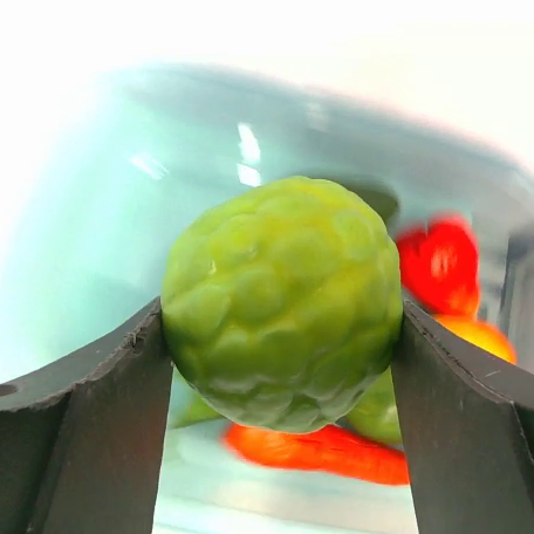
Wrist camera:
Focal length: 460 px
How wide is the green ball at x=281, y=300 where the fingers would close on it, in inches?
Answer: 2.6 inches
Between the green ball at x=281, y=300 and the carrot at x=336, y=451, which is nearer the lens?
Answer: the green ball
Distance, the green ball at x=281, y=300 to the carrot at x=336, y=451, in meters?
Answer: 0.209 meters
